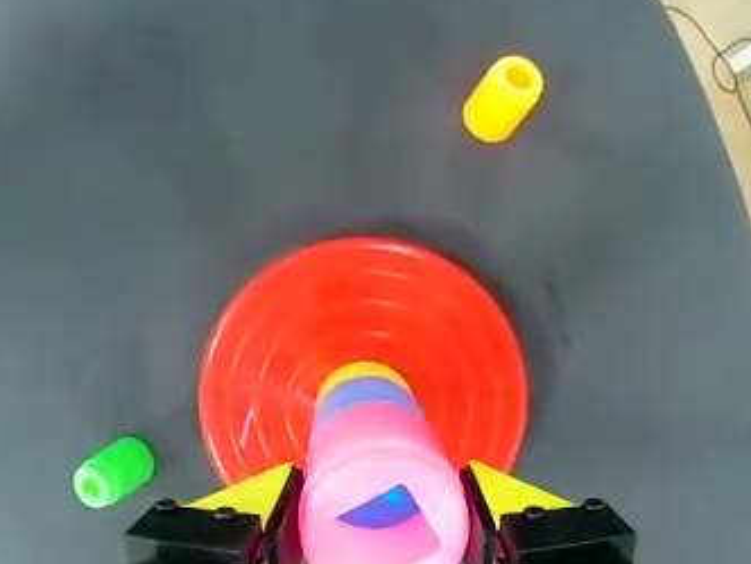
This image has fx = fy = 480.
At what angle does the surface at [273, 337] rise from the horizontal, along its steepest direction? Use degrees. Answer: 3
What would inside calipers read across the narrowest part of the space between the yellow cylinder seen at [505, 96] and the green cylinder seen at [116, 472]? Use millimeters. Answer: 252
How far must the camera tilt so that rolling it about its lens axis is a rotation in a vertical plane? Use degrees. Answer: 85
